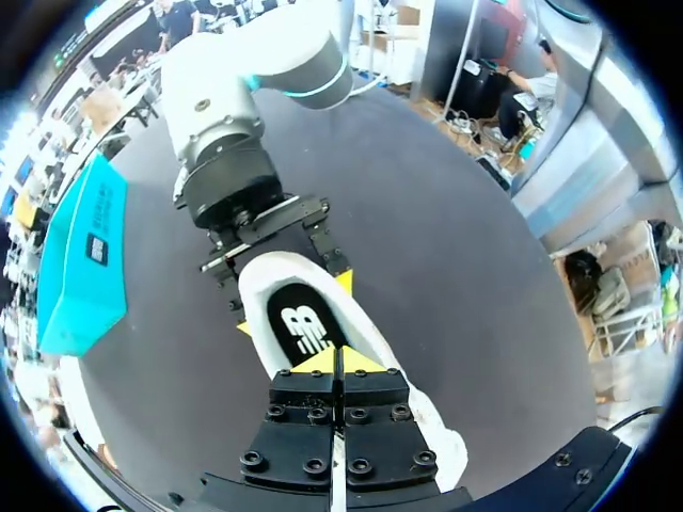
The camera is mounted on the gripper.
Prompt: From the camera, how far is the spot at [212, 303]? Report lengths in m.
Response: around 0.248 metres

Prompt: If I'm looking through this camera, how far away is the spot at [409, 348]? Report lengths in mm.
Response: around 223 millimetres

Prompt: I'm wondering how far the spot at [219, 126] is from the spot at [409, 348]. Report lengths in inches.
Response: around 11.2 inches

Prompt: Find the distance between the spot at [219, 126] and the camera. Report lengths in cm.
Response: around 14.9 centimetres

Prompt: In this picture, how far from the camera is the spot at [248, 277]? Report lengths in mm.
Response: around 140 millimetres

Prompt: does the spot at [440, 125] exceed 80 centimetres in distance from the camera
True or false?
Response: true

